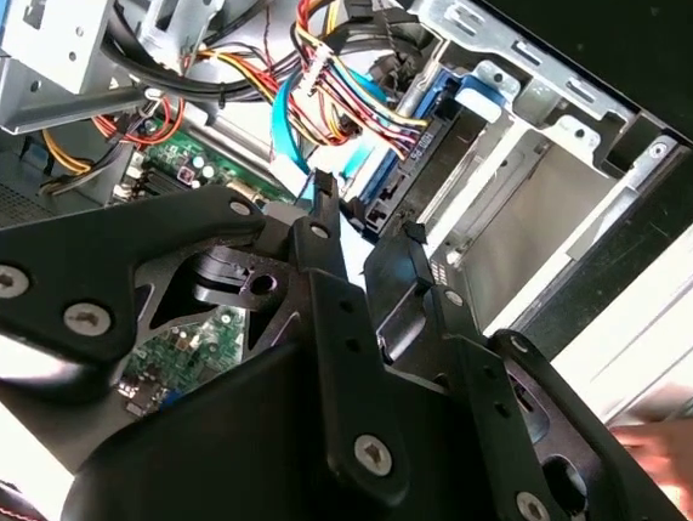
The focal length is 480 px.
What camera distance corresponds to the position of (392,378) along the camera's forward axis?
0.09 meters

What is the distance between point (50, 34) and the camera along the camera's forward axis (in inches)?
7.13

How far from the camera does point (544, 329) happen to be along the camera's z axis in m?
0.19

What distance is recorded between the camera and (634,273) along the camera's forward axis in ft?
0.58

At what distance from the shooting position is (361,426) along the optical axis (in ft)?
0.22

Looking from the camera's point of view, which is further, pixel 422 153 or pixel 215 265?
pixel 422 153

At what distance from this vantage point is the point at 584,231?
18.1cm

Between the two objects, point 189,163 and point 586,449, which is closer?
point 586,449

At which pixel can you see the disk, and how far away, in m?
[416, 166], 0.194 m

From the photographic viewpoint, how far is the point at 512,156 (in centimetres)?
33.5

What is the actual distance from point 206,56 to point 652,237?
24.9 cm

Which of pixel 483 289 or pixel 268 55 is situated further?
pixel 268 55

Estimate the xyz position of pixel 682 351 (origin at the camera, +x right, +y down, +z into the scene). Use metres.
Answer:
(0.265, 0.072, 0.383)

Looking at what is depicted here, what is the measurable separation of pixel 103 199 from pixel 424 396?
37.3 cm

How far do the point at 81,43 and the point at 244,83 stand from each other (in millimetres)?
116

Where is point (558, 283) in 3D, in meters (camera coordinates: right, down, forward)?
(0.082, 0.009, 0.187)

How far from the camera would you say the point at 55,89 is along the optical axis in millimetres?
232

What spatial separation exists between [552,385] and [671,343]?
346mm
